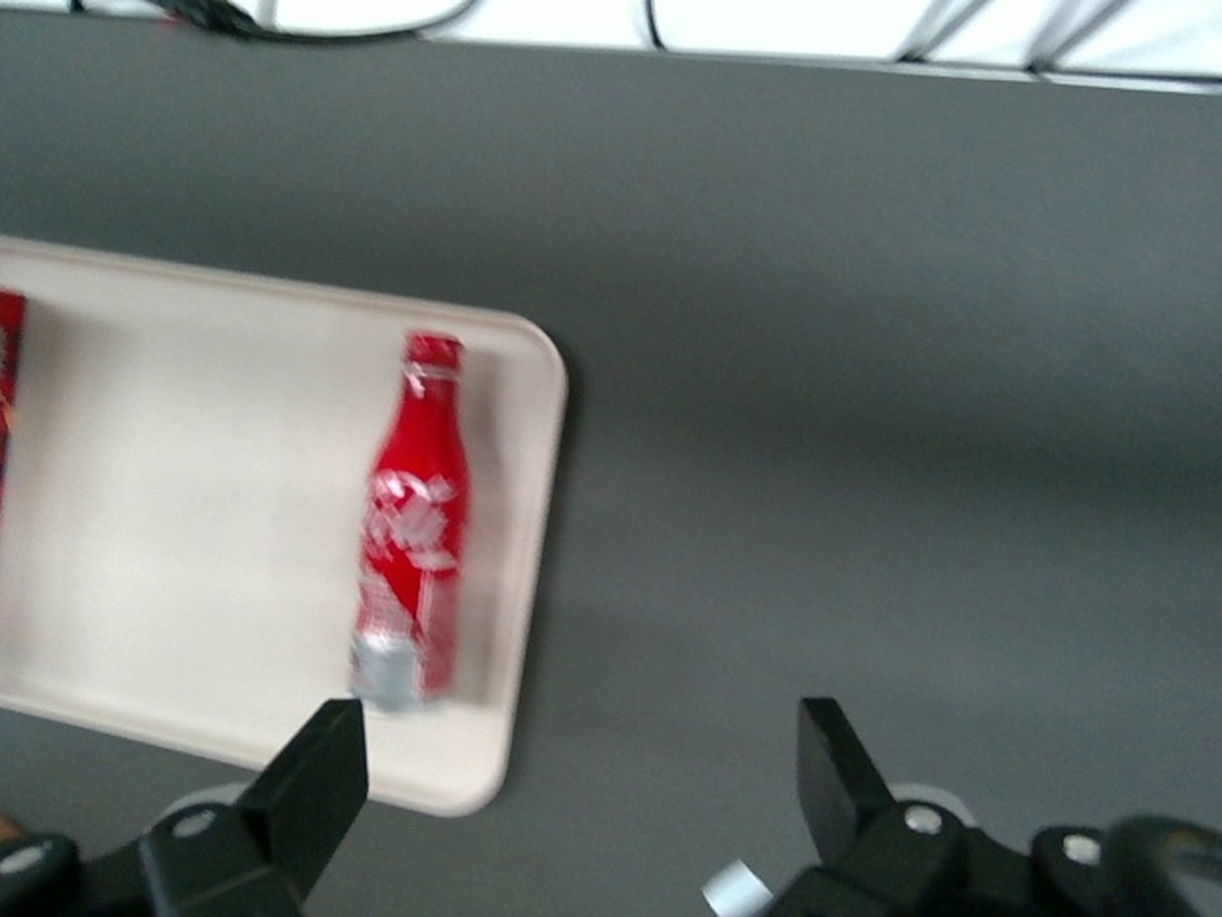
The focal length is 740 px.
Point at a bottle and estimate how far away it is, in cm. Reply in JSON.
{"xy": [417, 497], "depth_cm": 35.4}
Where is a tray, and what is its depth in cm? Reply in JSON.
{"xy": [205, 409], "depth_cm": 42.2}
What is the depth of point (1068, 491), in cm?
36.5
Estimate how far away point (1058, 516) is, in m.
0.365
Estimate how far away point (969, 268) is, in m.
0.372
